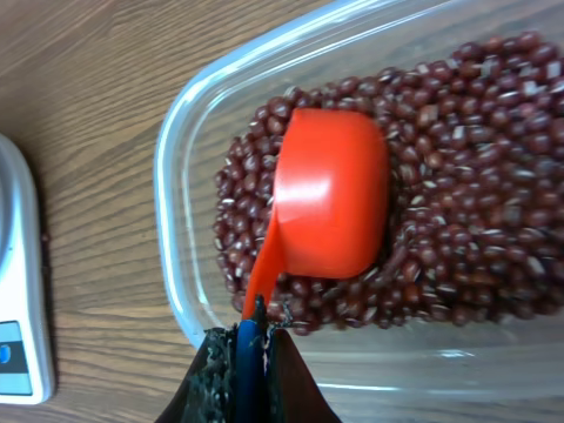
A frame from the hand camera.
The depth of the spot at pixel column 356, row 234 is 12.1 cm.
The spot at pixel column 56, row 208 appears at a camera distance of 28.5 cm.
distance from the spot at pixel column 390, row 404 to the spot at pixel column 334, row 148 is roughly 12.6 cm
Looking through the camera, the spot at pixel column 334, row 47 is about 12.7 cm away.
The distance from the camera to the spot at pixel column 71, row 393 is 26.8 cm.
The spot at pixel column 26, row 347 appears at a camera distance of 26.2 cm.
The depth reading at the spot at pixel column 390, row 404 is 17.7 cm.
